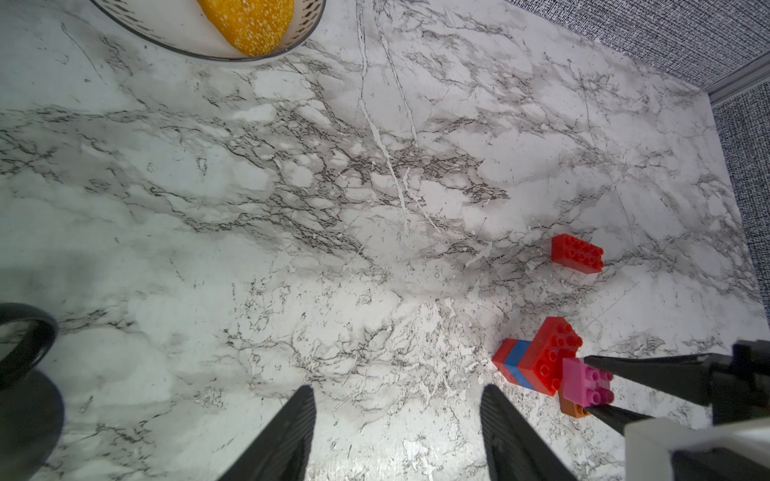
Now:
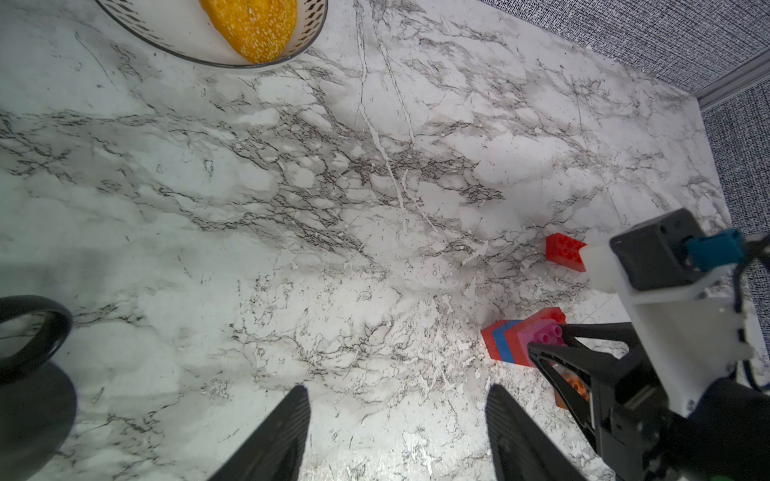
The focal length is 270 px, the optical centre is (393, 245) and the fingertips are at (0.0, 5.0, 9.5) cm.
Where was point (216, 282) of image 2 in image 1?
[210, 286]
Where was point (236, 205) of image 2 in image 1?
[230, 206]
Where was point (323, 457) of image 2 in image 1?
[321, 467]
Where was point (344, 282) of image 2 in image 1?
[343, 285]
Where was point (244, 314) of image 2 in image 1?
[239, 319]
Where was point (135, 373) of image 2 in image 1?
[125, 381]
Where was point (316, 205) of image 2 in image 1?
[314, 205]
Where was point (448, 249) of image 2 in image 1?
[451, 251]
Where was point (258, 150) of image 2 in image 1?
[254, 147]
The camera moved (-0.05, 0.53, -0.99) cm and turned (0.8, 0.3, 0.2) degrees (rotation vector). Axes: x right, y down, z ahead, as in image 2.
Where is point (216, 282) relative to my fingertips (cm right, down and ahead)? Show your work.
Same point in image 1: (210, 286)
Lens distortion: small
Without the rotation = (210, 286) rotated by (-0.8, -0.3, -0.2) degrees = (208, 291)
Disparity in y = 291 − 282 = 9 px, too small to triangulate
Depth ≈ 22.9 cm
Right of the camera ≈ -15.1 cm
Down from the camera ≈ 3.0 cm
From the fingertips = (right, down, depth) − fingertips = (-15.1, 3.0, 22.9) − (0.0, 5.0, 9.5) = (-15.1, -2.0, 13.4) cm
Between the fingers? no
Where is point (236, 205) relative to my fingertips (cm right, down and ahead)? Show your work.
Same point in image 1: (230, 206)
Lens distortion: small
Without the rotation = (230, 206) rotated by (-0.8, -0.3, -0.2) degrees = (228, 210)
Disparity in x = 228 − 236 = -8 px, too small to triangulate
Depth ≈ 24.7 cm
Right of the camera ≈ -14.4 cm
Down from the camera ≈ -3.4 cm
From the fingertips = (right, down, depth) − fingertips = (-14.4, -3.4, 24.7) − (0.0, 5.0, 9.5) = (-14.4, -8.4, 15.2) cm
Between the fingers? no
